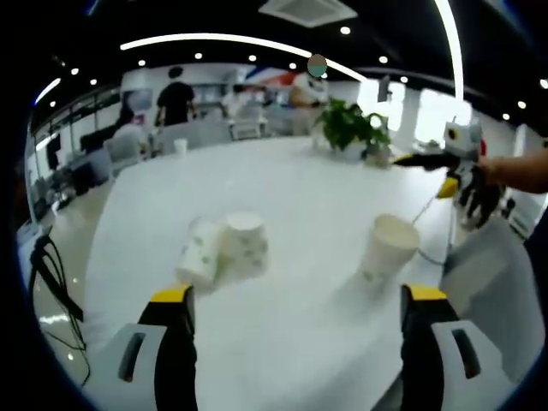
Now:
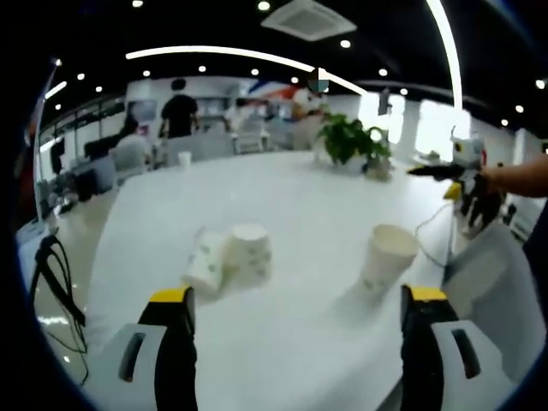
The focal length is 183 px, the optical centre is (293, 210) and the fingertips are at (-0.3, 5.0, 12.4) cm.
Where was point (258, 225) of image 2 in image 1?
[254, 213]
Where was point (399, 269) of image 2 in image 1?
[400, 262]
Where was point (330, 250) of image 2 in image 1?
[328, 239]
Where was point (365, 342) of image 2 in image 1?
[365, 336]
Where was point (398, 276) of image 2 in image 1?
[399, 269]
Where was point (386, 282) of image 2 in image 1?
[387, 274]
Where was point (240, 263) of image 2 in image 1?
[235, 254]
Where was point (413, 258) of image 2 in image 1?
[414, 251]
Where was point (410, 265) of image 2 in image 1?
[411, 258]
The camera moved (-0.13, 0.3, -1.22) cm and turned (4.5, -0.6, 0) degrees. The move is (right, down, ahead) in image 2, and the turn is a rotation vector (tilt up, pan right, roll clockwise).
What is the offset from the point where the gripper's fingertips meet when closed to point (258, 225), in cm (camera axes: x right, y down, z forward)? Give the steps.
In image 1: (254, 213)
Lens distortion: small
Corrected for the turn = (254, 213) rotated by (-4.5, 0.6, 0) degrees = (256, 227)
Shift in x = 256 - 258 = -2 px, too small to triangulate
Depth ≈ 26.7 cm
Right of the camera = (x - centre x) · depth / focal length = (258 - 293) · 26.7 / 183 = -5.1 cm
Down from the camera = (y - centre y) · depth / focal length = (225 - 210) · 26.7 / 183 = 2.2 cm
From the fingertips = (right, down, depth) - fingertips = (-5.1, 2.2, 26.7) - (-0.3, 5.0, 12.4) = (-4.8, -2.8, 14.3) cm
Is that point where the fingertips would close? no
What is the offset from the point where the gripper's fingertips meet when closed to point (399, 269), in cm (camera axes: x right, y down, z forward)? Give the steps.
In image 1: (400, 262)
Lens distortion: too large to triangulate
Depth ≈ 19.5 cm
Right of the camera ≈ 13.5 cm
Down from the camera ≈ 7.5 cm
From the fingertips = (right, down, depth) - fingertips = (13.5, 7.5, 19.5) - (-0.3, 5.0, 12.4) = (13.8, 2.5, 7.1) cm
Is that point where the fingertips would close? no
